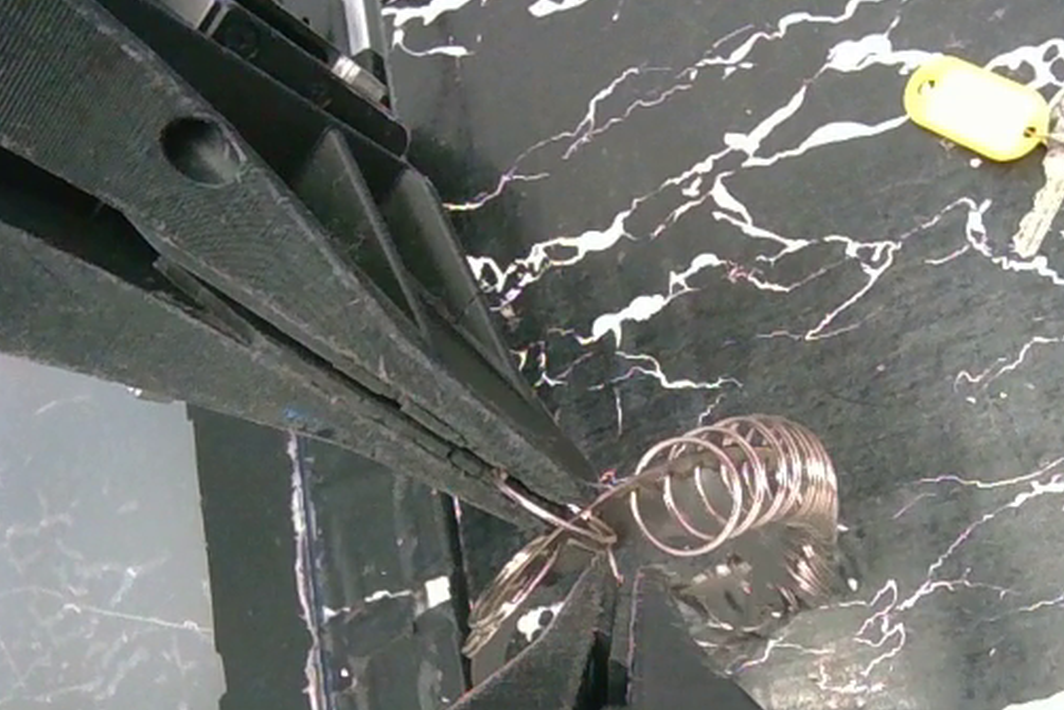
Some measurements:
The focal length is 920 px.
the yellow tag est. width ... 23 millimeters.
